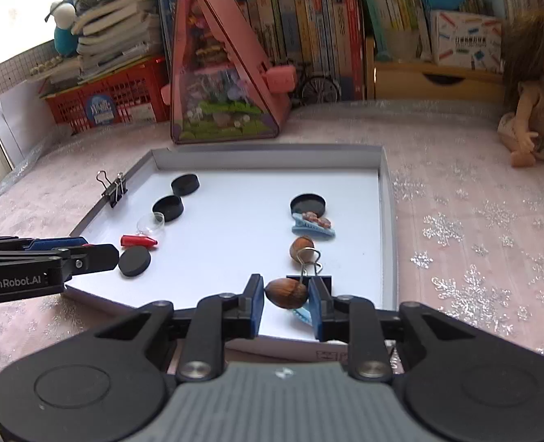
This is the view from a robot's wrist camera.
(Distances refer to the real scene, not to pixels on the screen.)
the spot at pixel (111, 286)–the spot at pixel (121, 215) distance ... 11 cm.
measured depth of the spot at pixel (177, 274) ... 26 cm.
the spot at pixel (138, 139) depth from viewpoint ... 52 cm.
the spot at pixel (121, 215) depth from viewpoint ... 33 cm.
